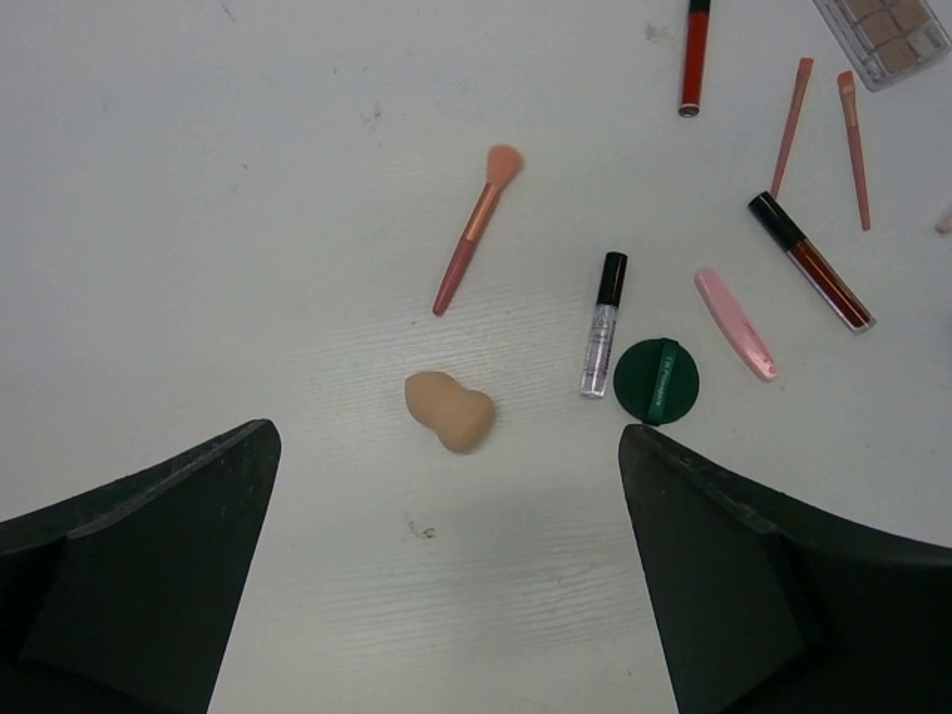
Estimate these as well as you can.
Suppose the black cap at <616, 261> and the beige egg-shaped sponge swapped spots. In the image, which side of the beige egg-shaped sponge would the black cap at <616, 261> then be on: left or right?
a. left
b. right

a

Which way would a fan aimed from the beige egg-shaped sponge at the black cap at <616, 261> push the air, right or left as seen by the camera?
a. right
b. left

a

